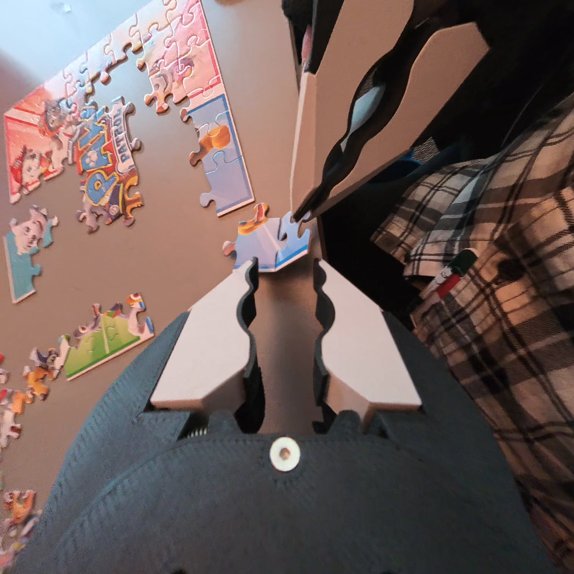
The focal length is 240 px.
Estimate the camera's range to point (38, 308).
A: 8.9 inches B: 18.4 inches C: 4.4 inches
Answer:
A
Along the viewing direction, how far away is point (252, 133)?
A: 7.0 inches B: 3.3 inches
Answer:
A
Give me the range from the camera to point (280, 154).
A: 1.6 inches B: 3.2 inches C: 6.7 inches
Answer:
C
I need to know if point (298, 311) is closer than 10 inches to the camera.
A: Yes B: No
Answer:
A
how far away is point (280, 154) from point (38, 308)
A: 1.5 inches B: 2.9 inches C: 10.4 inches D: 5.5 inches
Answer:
C
